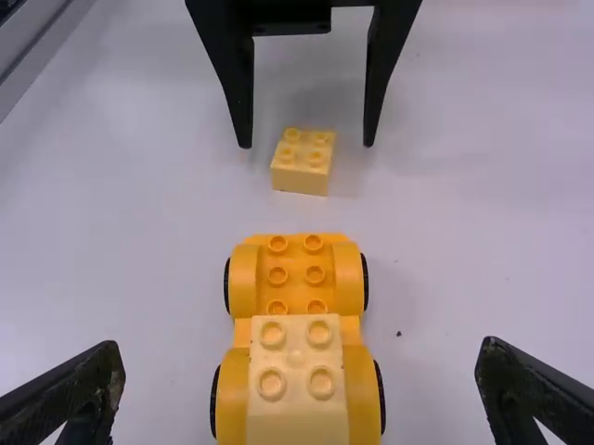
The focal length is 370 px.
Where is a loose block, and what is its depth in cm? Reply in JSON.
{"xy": [303, 162], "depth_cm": 19.8}
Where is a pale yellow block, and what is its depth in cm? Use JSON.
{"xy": [297, 371], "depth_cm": 11.8}
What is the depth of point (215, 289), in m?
0.178
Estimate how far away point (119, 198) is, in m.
0.213
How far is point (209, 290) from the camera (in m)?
0.178
